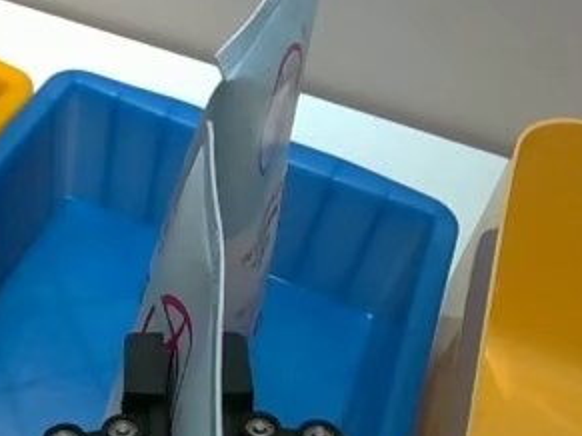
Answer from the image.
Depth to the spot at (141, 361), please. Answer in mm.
Approx. 160 mm

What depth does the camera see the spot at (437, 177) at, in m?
Approx. 0.457 m

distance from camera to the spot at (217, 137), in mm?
Approx. 197 mm

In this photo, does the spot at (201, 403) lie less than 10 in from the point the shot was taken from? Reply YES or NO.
YES

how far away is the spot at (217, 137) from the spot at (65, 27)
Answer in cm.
Approx. 31.8 cm

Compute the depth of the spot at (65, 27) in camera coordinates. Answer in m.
Approx. 0.475 m

